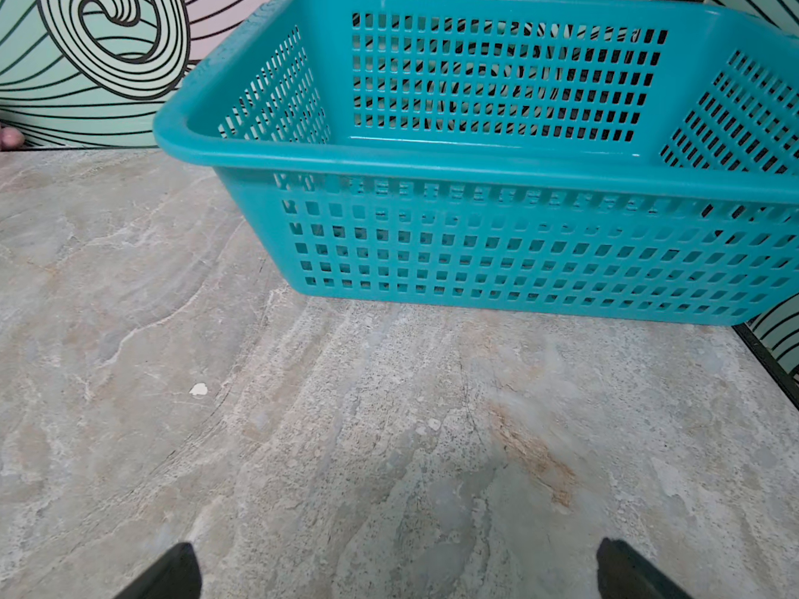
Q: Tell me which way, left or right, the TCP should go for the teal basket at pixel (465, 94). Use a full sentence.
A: To grasp the teal basket, the jaws have to slide right.
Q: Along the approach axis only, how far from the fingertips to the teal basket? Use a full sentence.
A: Projected onto the approach axis, the distance from the fingertips to the teal basket comes to 33.2 cm.
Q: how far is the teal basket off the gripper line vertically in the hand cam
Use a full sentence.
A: The gripper's vertical error to the teal basket, expressed in its own frame, is 10.4 cm up.
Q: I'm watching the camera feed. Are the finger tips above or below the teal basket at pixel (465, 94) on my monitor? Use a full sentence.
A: In the picture, the finger tips are below the teal basket at pixel (465, 94).
